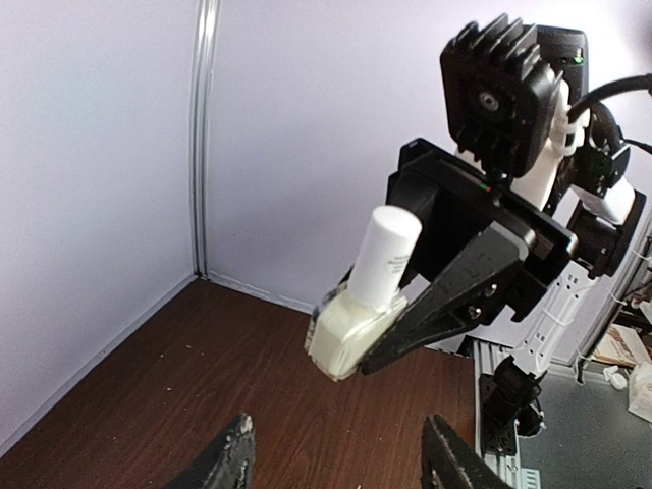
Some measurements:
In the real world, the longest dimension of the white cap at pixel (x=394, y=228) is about 3 cm.
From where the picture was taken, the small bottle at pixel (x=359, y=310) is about 11 cm away.
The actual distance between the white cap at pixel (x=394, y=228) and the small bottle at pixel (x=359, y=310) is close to 3 cm.
